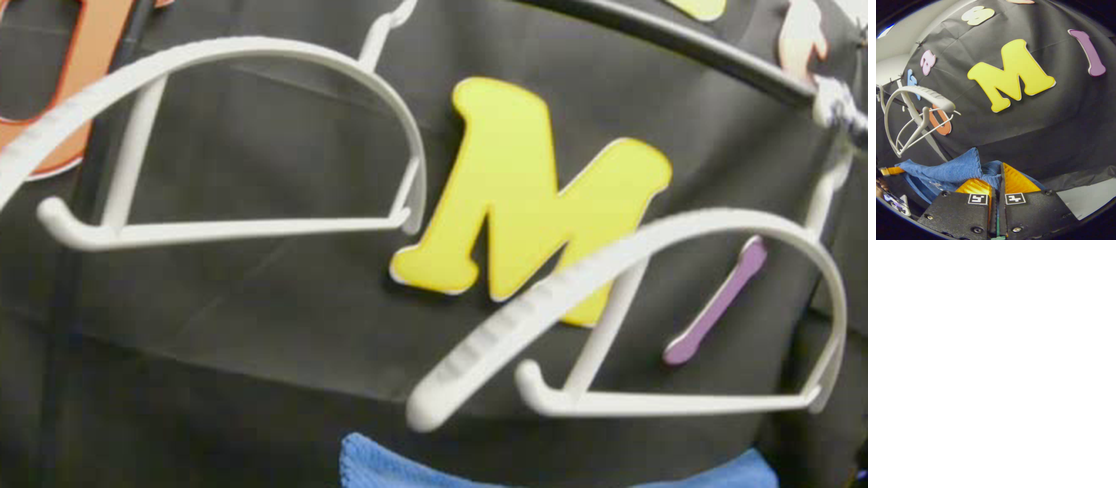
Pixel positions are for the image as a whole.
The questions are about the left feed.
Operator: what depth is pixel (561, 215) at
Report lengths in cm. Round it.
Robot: 68
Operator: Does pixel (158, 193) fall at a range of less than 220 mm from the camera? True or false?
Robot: False
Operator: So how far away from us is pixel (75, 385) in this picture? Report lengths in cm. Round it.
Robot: 52
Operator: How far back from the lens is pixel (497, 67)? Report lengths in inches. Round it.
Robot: 24
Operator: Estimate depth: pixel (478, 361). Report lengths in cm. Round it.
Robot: 13
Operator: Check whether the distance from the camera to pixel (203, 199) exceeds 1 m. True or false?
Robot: False
